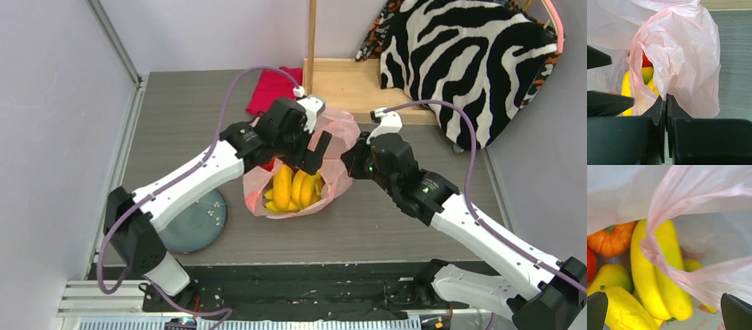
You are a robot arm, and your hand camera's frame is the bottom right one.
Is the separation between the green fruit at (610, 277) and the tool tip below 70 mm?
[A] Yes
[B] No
[B] No
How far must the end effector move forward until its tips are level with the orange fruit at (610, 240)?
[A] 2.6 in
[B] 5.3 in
[B] 5.3 in
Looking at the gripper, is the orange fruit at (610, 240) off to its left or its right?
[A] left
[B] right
[A] left
